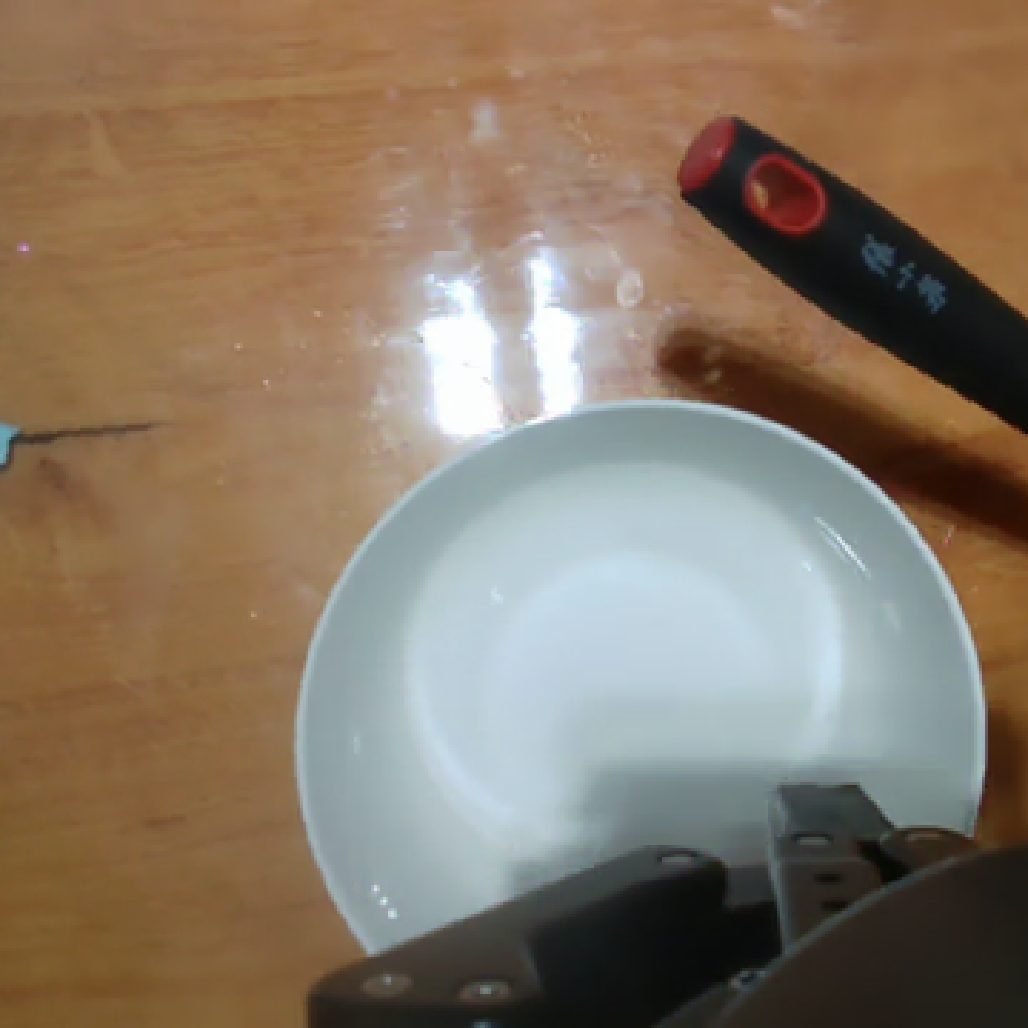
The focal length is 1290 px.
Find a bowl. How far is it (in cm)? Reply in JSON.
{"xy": [643, 629], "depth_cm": 41.5}
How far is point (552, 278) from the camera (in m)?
0.42
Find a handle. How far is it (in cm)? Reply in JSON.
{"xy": [992, 341], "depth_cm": 25.8}
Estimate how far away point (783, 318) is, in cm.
42.7
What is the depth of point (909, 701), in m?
0.37
